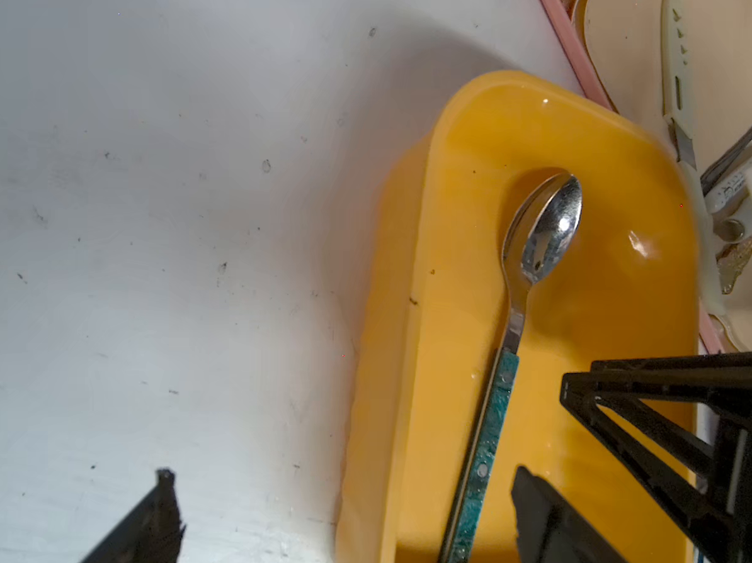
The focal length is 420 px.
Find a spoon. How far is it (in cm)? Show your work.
Location: (541, 234)
Edges: (447, 522), (561, 170)
Size in pixels = √((561 − 447)² + (522 − 170)²) = 370 px
Real size ≈ 18.6 cm
Depth = focal length × real size / size in pixels = 420 × 18.6 / 370 = 21.1 cm
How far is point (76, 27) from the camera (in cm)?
17.2
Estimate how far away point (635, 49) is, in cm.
30.3
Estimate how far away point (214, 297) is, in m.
0.186
